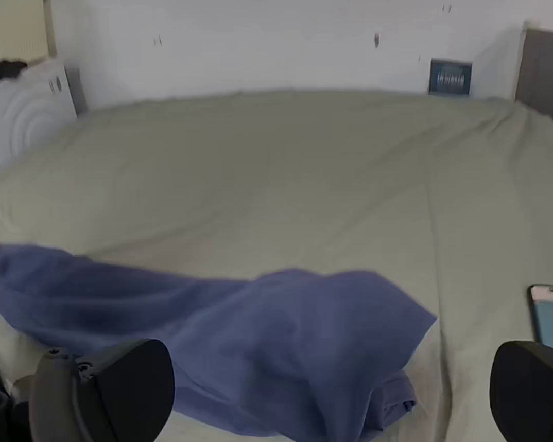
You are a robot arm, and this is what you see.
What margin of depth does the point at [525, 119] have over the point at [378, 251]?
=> 24.5 centimetres
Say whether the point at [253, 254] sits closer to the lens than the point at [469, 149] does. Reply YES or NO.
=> YES
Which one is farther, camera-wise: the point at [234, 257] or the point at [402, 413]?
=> the point at [234, 257]
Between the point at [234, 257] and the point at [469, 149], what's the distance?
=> 49.0 centimetres
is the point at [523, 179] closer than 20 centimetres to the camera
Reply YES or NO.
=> NO
